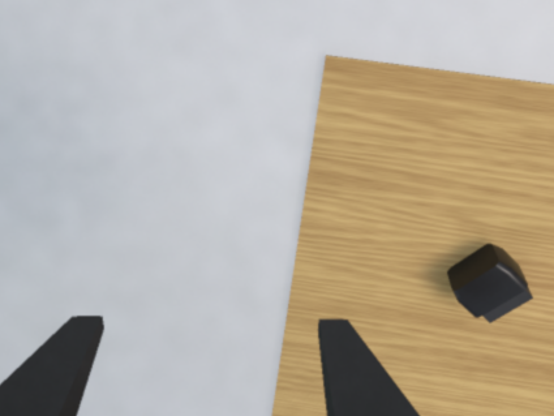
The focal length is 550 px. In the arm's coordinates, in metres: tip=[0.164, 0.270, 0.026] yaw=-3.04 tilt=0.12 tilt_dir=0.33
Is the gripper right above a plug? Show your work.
Plug: at (489, 283)
Where the gripper would land: (265, 130)
Error right in the image ≈ 0.101 m
Error up in the image ≈ -0.055 m
Image right, in the arm's axes = (cos(yaw), sin(yaw)) = (cos(-3.04), sin(-3.04)) = (-0.995, -0.101)
Image up, in the arm's axes = (-sin(yaw), cos(yaw)) = (0.101, -0.995)
Move = error right · image right + error up · image up = 0.101 · (-0.995, -0.101) + (-0.055) · (0.101, -0.995) = (-0.106, 0.045) m
Target = tip + move = (0.164, 0.270) + (-0.106, 0.045) = (0.058, 0.315) m
Length of the move = √((-0.106)² + 0.045²) = 0.115 m
Lined up (within 0.02 m)? 0.115 ≥ 0.02, so no
